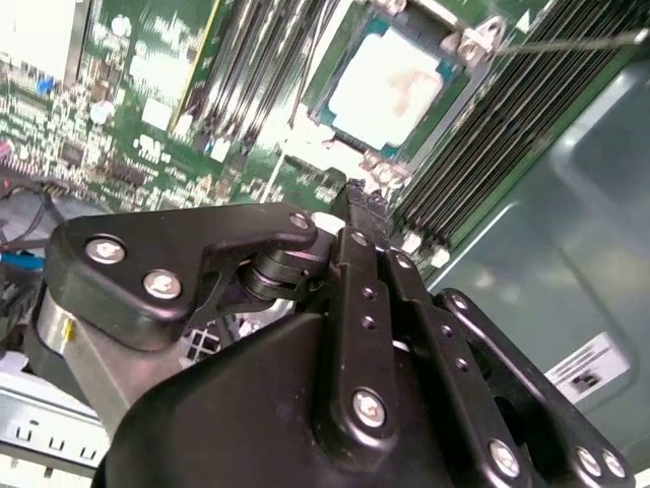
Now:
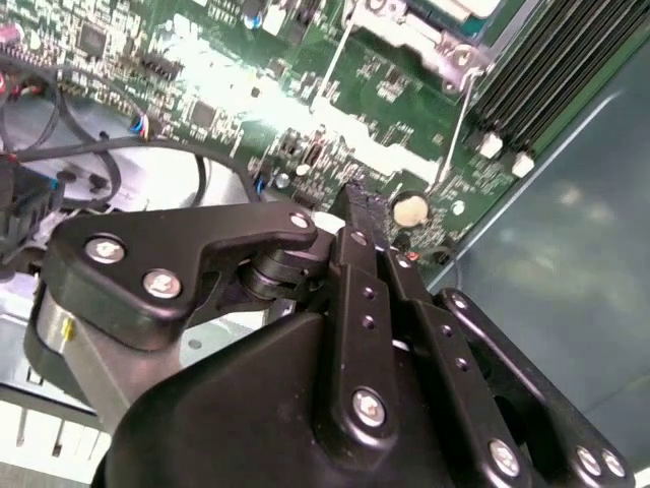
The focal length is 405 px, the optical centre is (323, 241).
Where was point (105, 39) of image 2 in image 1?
[82, 152]
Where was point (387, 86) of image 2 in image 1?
[324, 190]
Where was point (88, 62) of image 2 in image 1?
[69, 169]
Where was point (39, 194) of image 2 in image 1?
[26, 291]
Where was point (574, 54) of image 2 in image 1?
[478, 170]
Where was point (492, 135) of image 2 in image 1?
[411, 234]
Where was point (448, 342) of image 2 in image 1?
on the gripper
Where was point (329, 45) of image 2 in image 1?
[271, 160]
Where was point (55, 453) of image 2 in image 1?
[46, 474]
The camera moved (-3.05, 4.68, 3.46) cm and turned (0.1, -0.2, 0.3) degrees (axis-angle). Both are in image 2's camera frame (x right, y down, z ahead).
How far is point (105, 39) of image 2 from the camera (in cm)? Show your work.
Match in image 1: (82, 152)
Lens distortion: small
Corrected for the turn = (82, 152) rotated by (-0.1, 0.2, -0.3) degrees = (84, 154)
Parallax in y = 154 - 39 = 115 px
Pixels from centre = 154 - 241 = -87 px
Depth = (focal length · move down - pixels from centre · move ahead) / parallax = (405 · 4.68 - (-87) · 3.46) / 115 = (1895.4 - (-301.02)) / 115 = 2196.42 / 115 = 19.1 cm
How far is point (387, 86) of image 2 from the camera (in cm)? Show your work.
Match in image 1: (324, 190)
Lens distortion: small
Corrected for the turn = (324, 190) rotated by (-0.1, 0.2, -0.3) degrees = (325, 191)
Parallax in y = 191 - 86 = 105 px
Pixels from centre = 191 - 241 = -50 px
Depth = (focal length · move down - pixels from centre · move ahead) / parallax = (405 · 4.68 - (-50) · 3.46) / 105 = (1895.4 - (-173)) / 105 = 2068.4 / 105 = 19.7 cm
